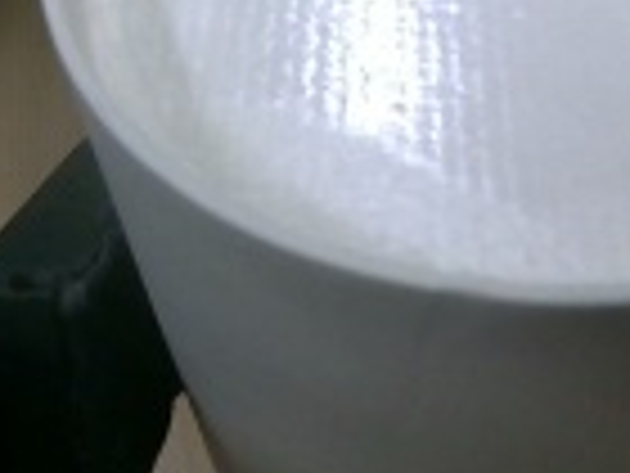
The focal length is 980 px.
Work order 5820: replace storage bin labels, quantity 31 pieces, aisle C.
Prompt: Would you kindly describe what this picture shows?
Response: It is a blurry close-up of a whitish, rounded object with a curved rim and a bright glare on top, with a dark object beside it on the left against a tan background.

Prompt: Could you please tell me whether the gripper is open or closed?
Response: I can't tell from this photo, as no gripper fingers can be clearly made out.

Prompt: Distance, the point at 582,29 to the point at 573,353 in centimeters?
Response: About 2.1 cm apart.

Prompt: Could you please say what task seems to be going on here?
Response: Unclear; possibly approaching a whitish, rounded object.

Prompt: Distance of the point at 78,326 relative to the point at 65,376 in centimeters?
Response: The distance is about 0.4 cm.

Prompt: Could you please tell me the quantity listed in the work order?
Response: 31 pieces

Prompt: How much distance lies between the point at 177,470 and the point at 519,268, point to point in centimeters?
Response: Approximately 17.5 cm.

Prompt: how far apart the cup at 551,105 and the point at 506,304
(Unit: centimeters)
Response: Looks like 1.5 cm.

